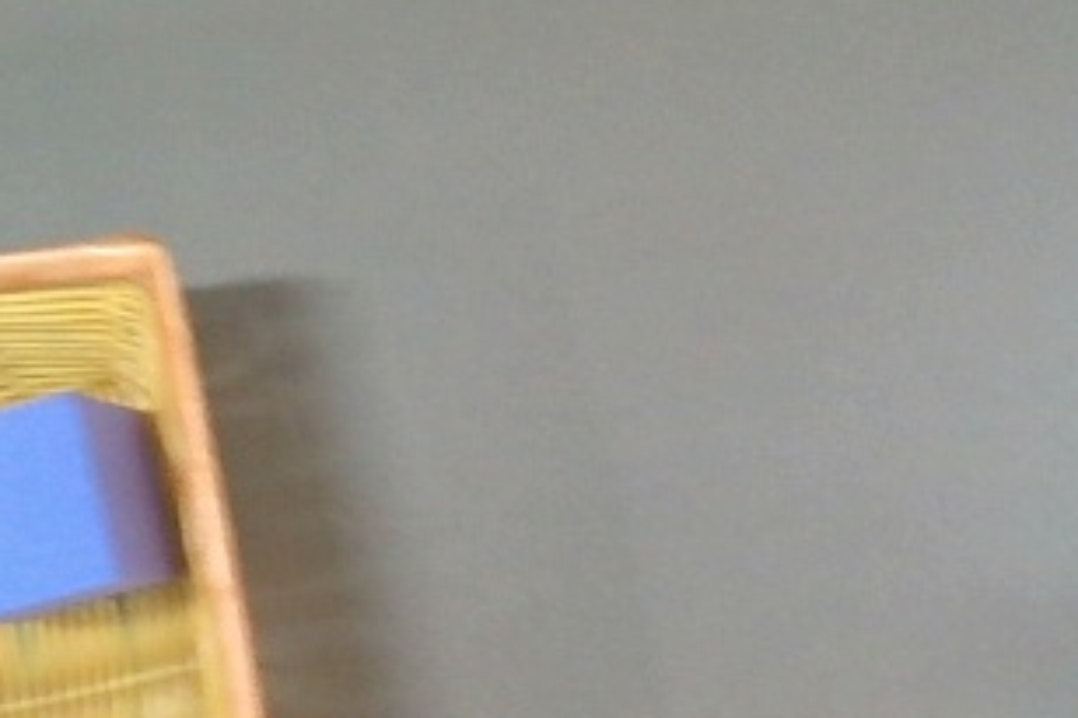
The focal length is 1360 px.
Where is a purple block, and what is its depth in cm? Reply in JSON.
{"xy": [33, 506], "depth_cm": 41.1}
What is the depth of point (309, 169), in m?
0.485
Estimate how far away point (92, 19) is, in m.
0.485
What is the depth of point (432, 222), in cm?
48.5
